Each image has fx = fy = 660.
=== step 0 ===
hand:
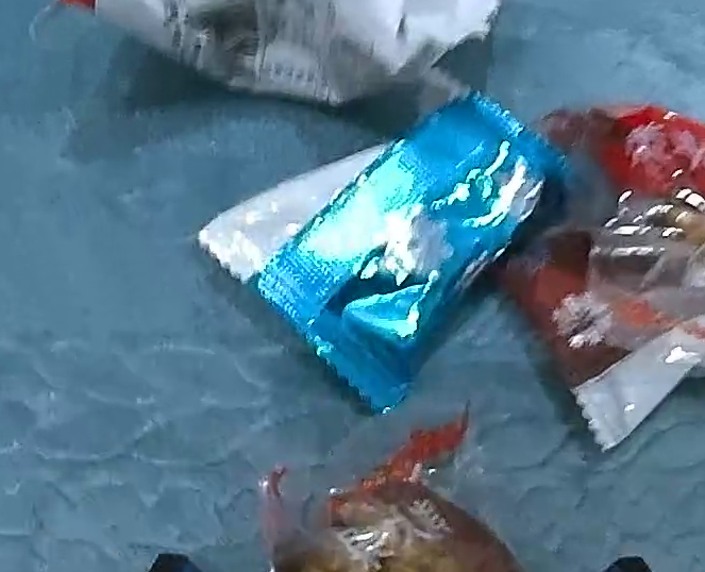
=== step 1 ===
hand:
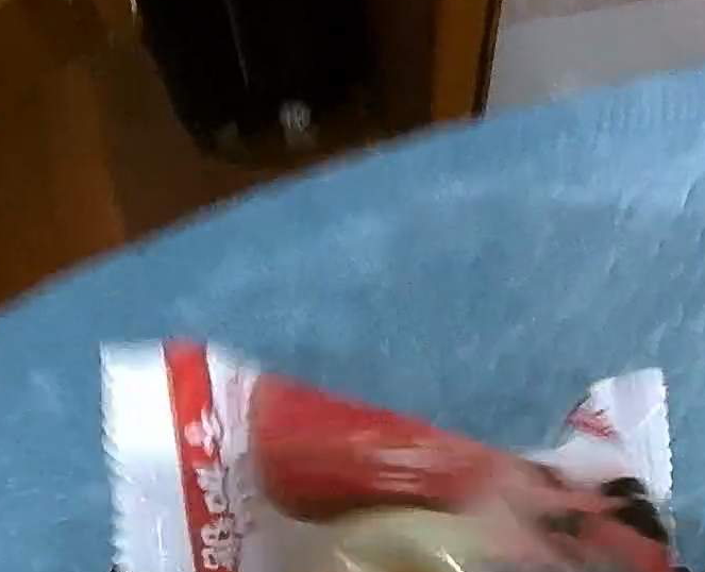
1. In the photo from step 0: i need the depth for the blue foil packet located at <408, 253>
12.5 cm
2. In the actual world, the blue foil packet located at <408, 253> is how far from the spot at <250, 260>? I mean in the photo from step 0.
3.0 cm
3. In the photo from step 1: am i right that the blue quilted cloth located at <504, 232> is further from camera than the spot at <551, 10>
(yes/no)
no
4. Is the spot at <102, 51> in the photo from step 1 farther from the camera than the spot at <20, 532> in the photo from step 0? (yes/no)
yes
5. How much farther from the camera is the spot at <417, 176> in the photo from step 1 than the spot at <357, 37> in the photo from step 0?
3.8 cm
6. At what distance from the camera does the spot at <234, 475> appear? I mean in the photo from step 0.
11.8 cm
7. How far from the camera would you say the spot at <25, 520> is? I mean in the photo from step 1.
12.8 cm
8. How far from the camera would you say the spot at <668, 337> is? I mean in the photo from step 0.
12.8 cm
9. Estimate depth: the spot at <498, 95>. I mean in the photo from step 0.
17.6 cm
